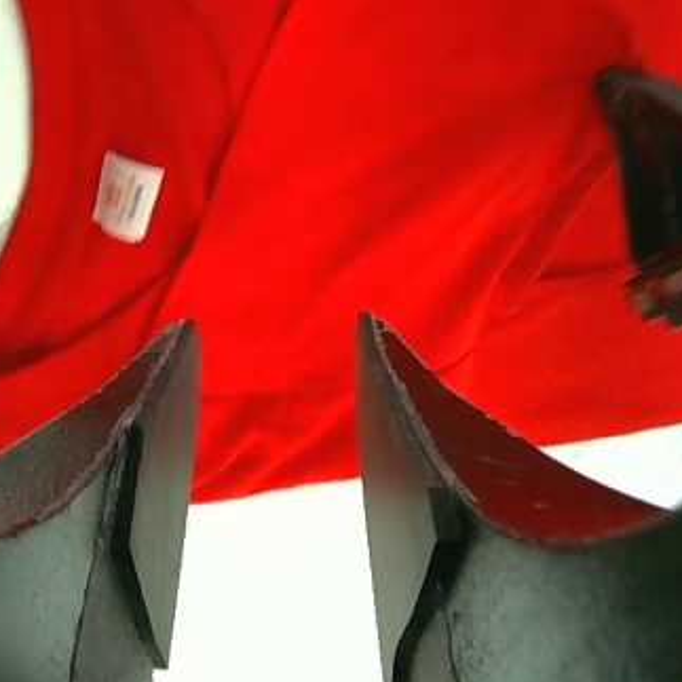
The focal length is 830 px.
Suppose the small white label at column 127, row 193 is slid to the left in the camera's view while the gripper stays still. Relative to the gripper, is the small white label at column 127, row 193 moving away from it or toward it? Away from it.
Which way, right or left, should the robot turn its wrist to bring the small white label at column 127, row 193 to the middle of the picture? Left.
